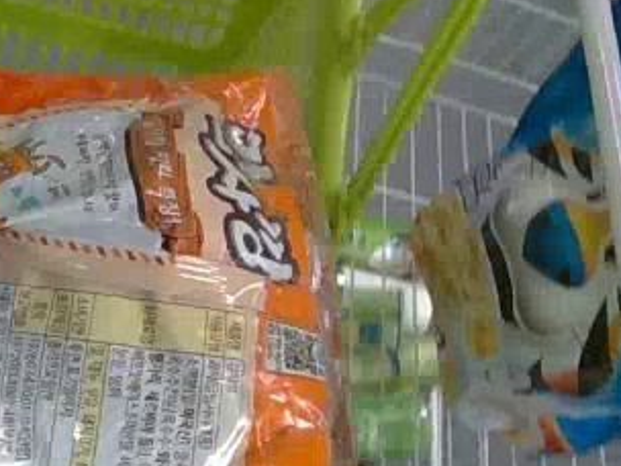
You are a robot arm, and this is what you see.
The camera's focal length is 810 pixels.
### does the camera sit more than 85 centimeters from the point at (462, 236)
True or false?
false

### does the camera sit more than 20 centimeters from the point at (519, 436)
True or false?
true

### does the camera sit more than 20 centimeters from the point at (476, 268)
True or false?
true

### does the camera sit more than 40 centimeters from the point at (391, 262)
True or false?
true

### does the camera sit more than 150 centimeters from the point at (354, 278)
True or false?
false

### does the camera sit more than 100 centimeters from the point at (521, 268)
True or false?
false

